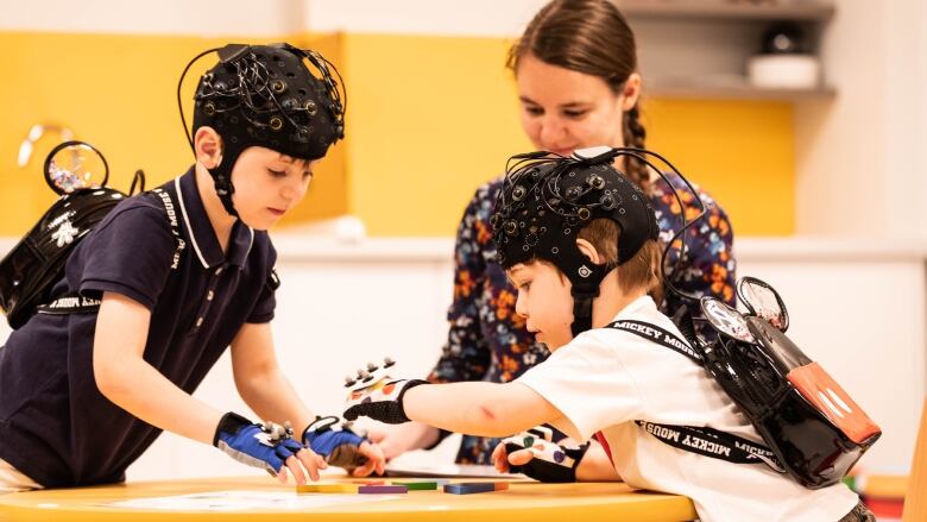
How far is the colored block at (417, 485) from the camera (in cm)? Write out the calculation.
Edge pixels: (392, 484), (444, 484)
Physical size ~ 6.2 cm
Size in pixels = 444 - 392 = 52 px
Focal length ~ 2290 px
Distance = focal length * physical size / size in pixels = 2290 * 6.2 / 52 = 273.0 cm
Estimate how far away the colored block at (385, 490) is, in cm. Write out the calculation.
Edge pixels: (357, 489), (407, 489)
Physical size ~ 5.9 cm
Size in pixels = 407 - 357 = 50 px
Distance = focal length * physical size / size in pixels = 2290 * 5.9 / 50 = 270.2 cm
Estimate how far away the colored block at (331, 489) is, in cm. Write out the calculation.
Edge pixels: (296, 489), (357, 488)
Physical size ~ 7.2 cm
Size in pixels = sqrt((357 - 296)**2 + (489 - 488)**2) = 61 px
Distance = focal length * physical size / size in pixels = 2290 * 7.2 / 61 = 270.3 cm
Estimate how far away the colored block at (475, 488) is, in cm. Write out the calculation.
Edge pixels: (442, 489), (508, 487)
Physical size ~ 7.6 cm
Size in pixels = sqrt((508 - 442)**2 + (489 - 487)**2) = 66 px
Distance = focal length * physical size / size in pixels = 2290 * 7.6 / 66 = 263.7 cm
